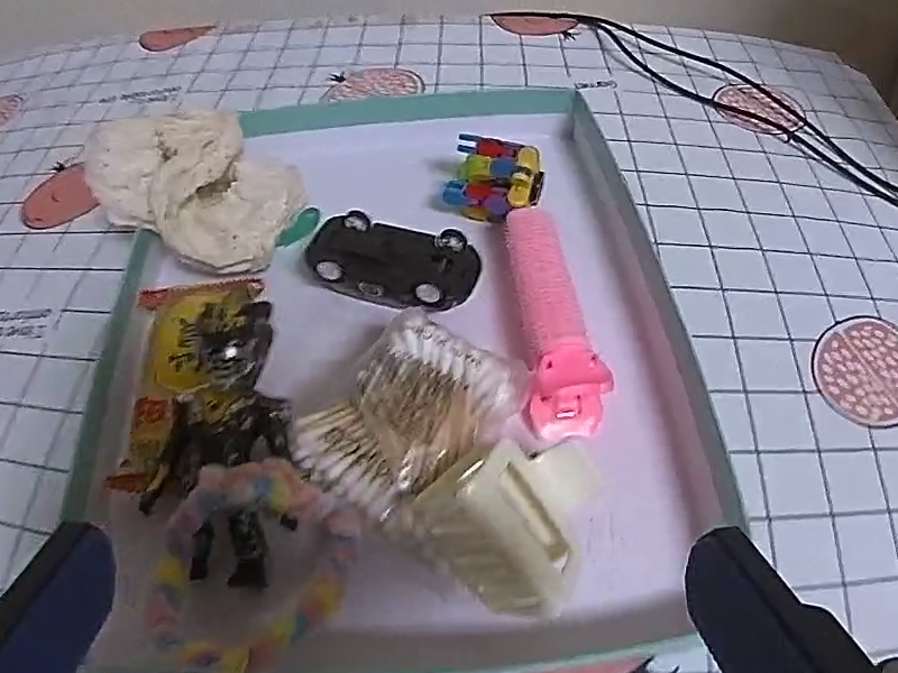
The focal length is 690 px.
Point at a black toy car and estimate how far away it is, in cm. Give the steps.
Pixel: (354, 256)
Edge pixels: (307, 246), (478, 277)
Span in pixels = sqrt((478 - 307)^2 + (277 - 246)^2) = 174 px
Physical span ≈ 7.5 cm
Distance from the camera = focal length * physical span / span in pixels = 690 * 7.5 / 174 = 29.7 cm
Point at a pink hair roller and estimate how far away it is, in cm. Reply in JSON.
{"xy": [571, 377], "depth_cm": 24.0}
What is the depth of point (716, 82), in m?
0.421
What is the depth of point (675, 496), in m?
0.236
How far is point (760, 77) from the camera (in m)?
0.425
